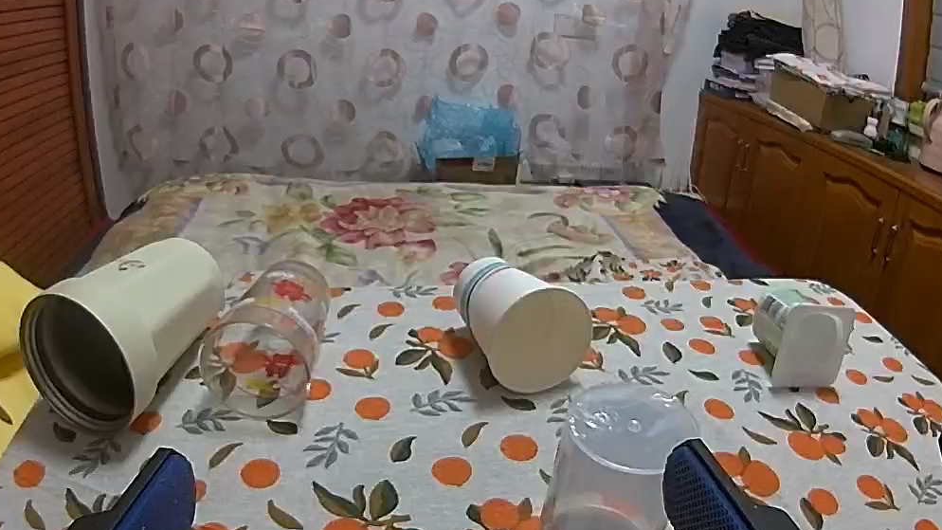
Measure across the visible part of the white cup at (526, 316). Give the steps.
Real size ≈ 6.5 cm
Edges: (477, 344), (573, 292)
Apparent size = sqrt((573 - 477)^2 + (344 - 292)^2) = 109 px
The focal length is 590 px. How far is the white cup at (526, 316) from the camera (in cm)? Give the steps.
Depth = focal length * real size / apparent size = 590 * 6.5 / 109 = 35.2 cm
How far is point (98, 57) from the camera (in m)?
1.885
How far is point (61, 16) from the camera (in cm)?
97.6
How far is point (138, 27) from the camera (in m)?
1.869
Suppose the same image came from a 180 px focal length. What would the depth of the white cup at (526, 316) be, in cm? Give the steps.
Depth = focal length * real size / apparent size = 180 * 6.5 / 109 = 10.7 cm
